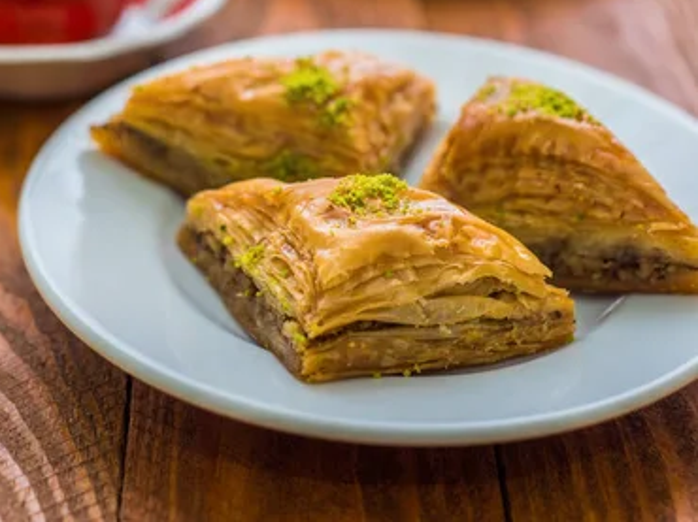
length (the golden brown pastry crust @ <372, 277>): 8.9 cm
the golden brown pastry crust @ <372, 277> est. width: 4.4 cm
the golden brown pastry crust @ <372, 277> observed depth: 53.9 cm
